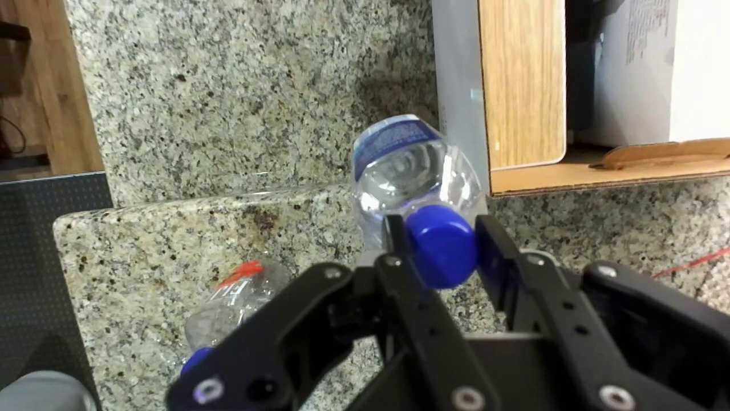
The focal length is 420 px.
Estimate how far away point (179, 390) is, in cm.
7.9
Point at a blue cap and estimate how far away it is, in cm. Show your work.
Position in the image: (442, 246)
Endpoints: (433, 205), (455, 286)
Apparent size = √((455 - 433)² + (286 - 205)²) = 84 px
Physical size ≈ 3.2 cm
Depth = focal length · physical size / apparent size = 420 · 3.2 / 84 = 16.0 cm
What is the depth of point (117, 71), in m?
0.543
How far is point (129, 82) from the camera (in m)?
0.545
